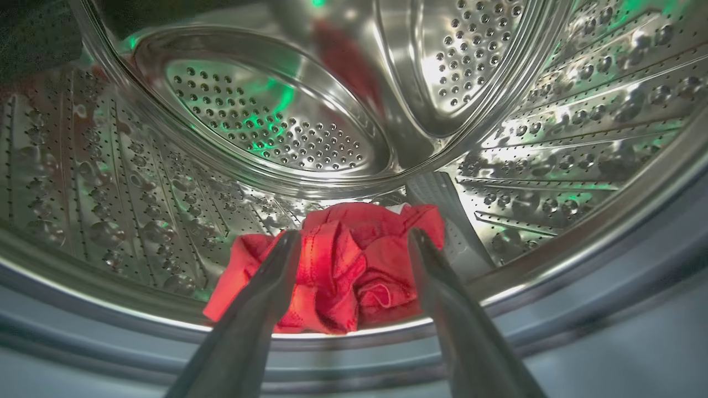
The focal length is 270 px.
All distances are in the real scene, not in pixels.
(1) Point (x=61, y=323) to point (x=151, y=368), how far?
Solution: Approx. 2.0 inches
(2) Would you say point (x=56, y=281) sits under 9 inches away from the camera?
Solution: Yes
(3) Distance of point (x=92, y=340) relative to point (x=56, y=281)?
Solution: Approx. 1.4 inches
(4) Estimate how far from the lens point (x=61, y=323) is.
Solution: Approx. 5.0 inches
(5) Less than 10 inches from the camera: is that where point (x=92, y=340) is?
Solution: Yes
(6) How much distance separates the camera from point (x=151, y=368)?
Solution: Approx. 5.4 inches
